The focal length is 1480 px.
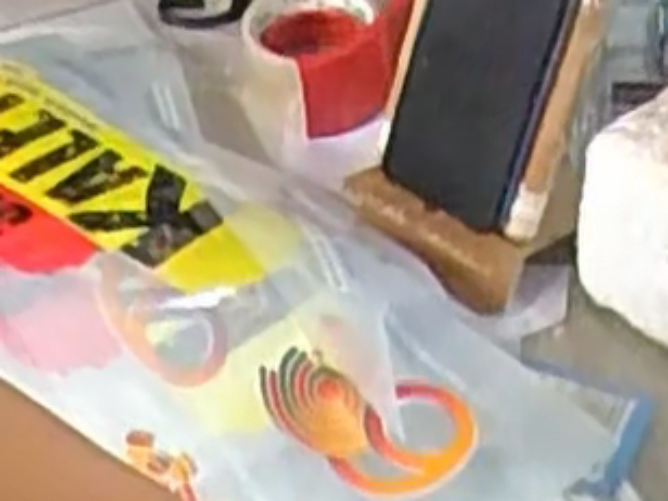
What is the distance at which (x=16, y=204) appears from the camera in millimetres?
714

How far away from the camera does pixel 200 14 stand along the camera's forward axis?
1.055 meters

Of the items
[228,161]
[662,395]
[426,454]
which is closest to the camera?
[426,454]

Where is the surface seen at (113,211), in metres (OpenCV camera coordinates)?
(-0.112, -0.020, 0.749)

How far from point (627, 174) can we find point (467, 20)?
127 millimetres

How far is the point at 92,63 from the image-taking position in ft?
2.952

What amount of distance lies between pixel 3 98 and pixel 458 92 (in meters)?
0.254

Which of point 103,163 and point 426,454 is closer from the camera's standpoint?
point 426,454

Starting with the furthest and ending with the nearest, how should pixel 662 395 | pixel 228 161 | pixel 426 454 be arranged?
pixel 228 161 → pixel 662 395 → pixel 426 454

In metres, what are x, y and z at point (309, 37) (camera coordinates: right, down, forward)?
(-0.017, -0.150, 1.039)

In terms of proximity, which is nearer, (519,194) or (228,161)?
(519,194)

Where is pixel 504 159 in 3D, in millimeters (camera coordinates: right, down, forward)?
(90, -49, 804)

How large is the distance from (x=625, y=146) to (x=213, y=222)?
0.214 m

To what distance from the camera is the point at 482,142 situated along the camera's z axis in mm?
813

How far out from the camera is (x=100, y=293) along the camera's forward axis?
67.0 cm

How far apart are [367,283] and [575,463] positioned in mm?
135

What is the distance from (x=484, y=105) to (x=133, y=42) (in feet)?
0.861

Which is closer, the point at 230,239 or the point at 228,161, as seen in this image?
the point at 230,239

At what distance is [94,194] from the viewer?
2.470ft

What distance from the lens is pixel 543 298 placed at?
0.840 m

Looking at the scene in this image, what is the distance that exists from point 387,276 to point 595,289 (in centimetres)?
11.9

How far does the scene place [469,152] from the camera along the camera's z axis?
0.819 meters

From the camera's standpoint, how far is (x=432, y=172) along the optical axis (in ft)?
2.722
